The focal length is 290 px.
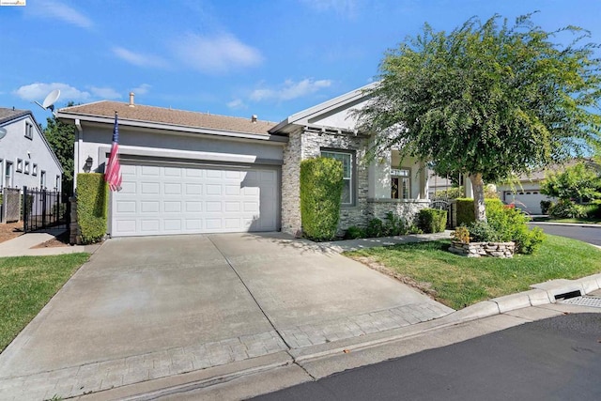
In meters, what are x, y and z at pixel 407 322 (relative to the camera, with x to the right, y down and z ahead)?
(1.49, 1.71, 4.12)

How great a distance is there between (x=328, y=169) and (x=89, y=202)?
683 centimetres

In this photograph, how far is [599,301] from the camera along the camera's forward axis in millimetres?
5102

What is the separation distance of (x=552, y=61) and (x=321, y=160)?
580cm

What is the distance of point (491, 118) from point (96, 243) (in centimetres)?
1078

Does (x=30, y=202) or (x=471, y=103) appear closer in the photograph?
(x=471, y=103)

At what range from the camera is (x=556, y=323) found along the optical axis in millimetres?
4129

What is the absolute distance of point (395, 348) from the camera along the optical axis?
3.43m

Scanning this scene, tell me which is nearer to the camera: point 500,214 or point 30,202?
point 500,214

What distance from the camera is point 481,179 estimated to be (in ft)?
28.1

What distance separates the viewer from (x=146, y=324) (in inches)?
151

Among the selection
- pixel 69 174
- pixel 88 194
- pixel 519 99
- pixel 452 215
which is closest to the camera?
pixel 519 99

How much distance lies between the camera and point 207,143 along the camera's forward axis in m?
10.2

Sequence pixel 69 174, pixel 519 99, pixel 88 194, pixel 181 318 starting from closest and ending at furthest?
pixel 181 318
pixel 519 99
pixel 88 194
pixel 69 174

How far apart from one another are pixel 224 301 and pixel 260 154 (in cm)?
717

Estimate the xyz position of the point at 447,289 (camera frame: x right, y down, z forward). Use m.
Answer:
(2.61, 1.58, 5.22)

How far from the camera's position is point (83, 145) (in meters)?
8.83

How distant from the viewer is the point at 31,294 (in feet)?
15.0

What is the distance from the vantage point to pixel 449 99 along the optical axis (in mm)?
7273

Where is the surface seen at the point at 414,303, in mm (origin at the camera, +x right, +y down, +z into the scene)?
(1843, 1668, 4754)

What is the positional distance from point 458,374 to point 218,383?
7.59 ft

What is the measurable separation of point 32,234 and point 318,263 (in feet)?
35.0
